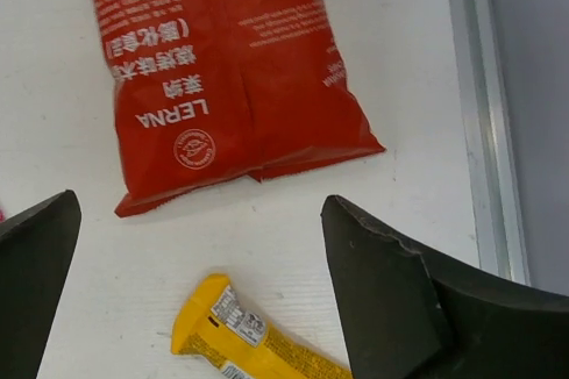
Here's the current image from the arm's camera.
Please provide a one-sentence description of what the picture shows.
The picture shows a red packet labelled LERNA and a yellow wrapper lying on a white surface, with dark gripper fingers visible at the left and right.

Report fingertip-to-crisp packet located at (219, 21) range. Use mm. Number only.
149

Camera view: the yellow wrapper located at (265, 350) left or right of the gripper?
right

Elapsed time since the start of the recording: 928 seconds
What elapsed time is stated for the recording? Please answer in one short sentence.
The stated elapsed time is 928 seconds.

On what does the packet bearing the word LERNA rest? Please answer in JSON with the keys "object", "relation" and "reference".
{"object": "red packet", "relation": "on", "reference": "white surface"}

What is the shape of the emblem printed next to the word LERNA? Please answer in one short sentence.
The emblem is circular.

